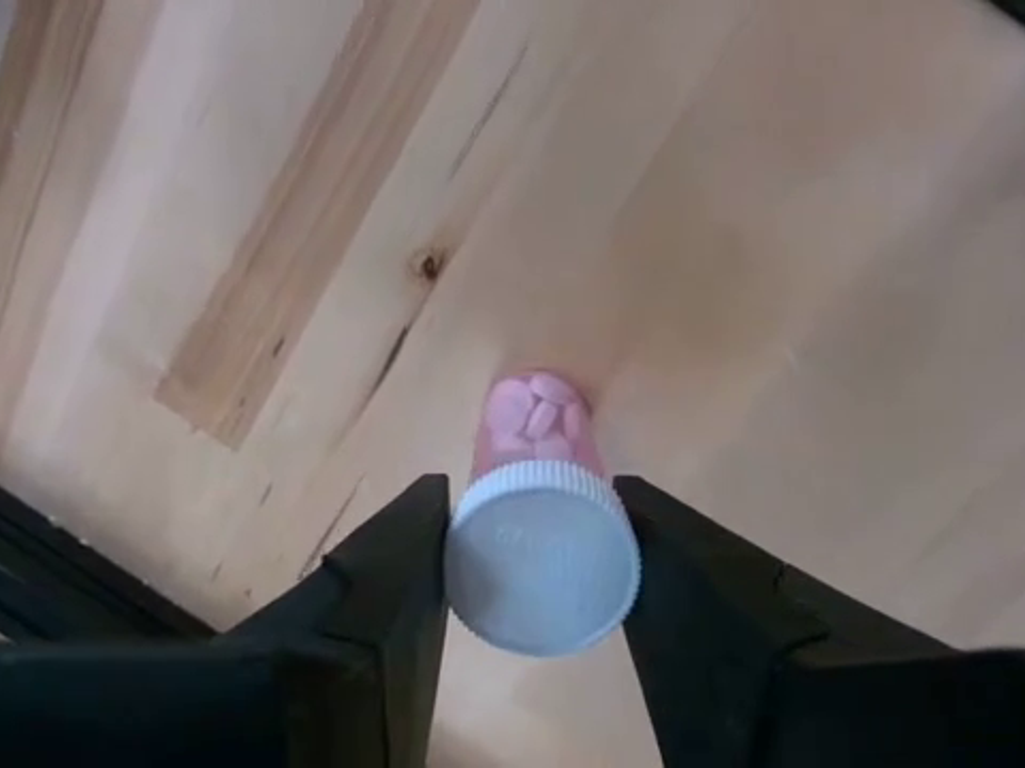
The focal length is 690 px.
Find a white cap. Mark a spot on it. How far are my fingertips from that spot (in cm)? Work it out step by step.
Where the fingertips would meet: at (542, 510), depth ≈ 11.0 cm
White cap: at (543, 551), depth ≈ 9.0 cm
Ahead = object depth - fingertip depth = 9.0 - 11.0 = -2.0 cm
Right of the fingertips ≈ -0.2 cm
Down from the fingertips ≈ 0.2 cm
Distance = √(ahead² + right² + down²) = √((-2.0)² + (-0.2)² + 0.2²) = 2.0 cm
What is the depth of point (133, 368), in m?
0.166
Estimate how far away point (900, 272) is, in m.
0.127
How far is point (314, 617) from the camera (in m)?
0.062
